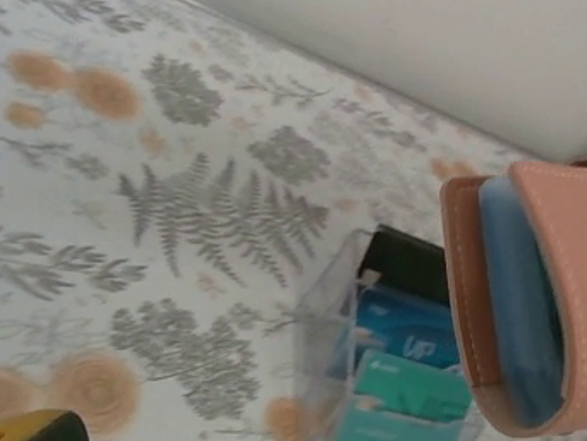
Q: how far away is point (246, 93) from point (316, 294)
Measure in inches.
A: roughly 7 in
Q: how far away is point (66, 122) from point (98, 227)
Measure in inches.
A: roughly 3 in
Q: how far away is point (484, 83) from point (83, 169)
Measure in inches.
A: roughly 20 in
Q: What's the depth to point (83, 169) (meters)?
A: It's about 0.40 m away.
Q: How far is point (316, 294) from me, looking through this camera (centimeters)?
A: Maybe 41 cm.
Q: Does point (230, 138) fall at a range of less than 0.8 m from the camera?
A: Yes
